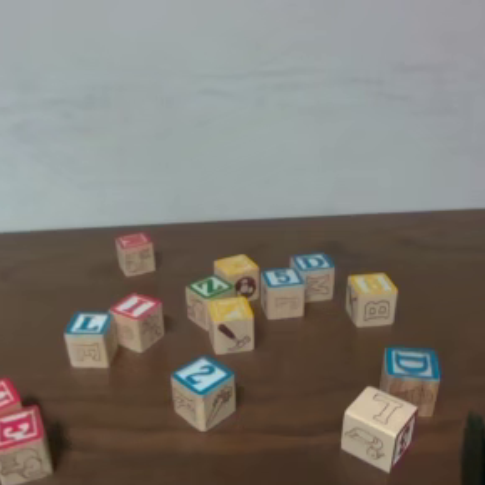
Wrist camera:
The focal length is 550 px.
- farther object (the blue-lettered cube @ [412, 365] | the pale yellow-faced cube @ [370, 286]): The pale yellow-faced cube
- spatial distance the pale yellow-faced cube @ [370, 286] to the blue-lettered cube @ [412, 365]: 4 inches
